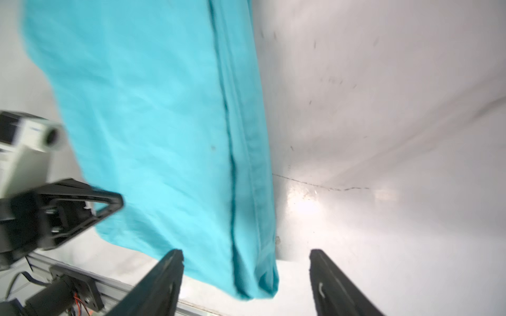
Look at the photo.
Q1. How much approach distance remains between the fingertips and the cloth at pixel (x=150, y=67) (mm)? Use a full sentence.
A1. The cloth at pixel (x=150, y=67) lies ahead of the gripper tips, along the gripper axis, by 69mm.

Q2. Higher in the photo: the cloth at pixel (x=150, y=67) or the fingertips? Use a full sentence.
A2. The cloth at pixel (x=150, y=67) is higher in the photo.

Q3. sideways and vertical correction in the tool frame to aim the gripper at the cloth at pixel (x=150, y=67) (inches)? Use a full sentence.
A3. Aligning the claw with the cloth at pixel (x=150, y=67) in the gripper's frame takes 2.6in left and 3.4in up.

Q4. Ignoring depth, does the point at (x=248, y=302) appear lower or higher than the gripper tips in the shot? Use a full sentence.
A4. In the shot, the point at (x=248, y=302) appears lower than the gripper tips.

